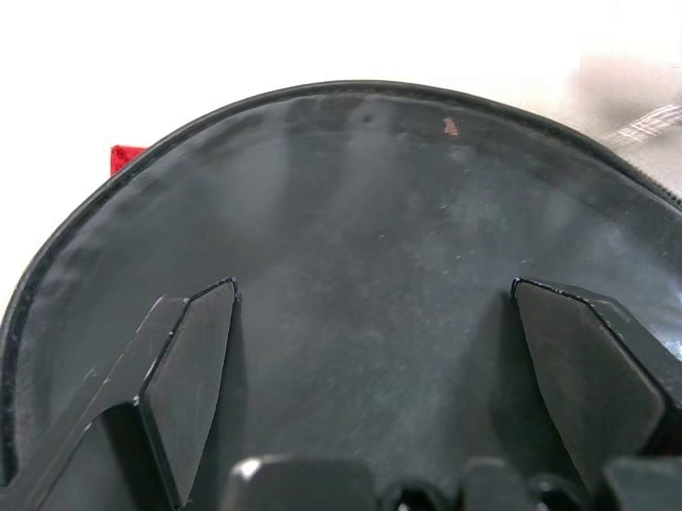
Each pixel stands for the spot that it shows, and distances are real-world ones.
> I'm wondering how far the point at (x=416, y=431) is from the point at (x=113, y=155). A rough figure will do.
About 15 cm.
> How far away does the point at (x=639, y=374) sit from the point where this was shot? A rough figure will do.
About 6 cm.
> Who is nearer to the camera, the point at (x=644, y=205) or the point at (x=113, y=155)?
The point at (x=644, y=205).
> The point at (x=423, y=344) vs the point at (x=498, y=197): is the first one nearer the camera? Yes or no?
Yes.
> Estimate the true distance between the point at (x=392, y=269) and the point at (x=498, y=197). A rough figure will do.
About 4 cm.
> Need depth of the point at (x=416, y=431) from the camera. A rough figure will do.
About 9 cm.
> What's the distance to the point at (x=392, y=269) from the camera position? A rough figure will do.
About 11 cm.
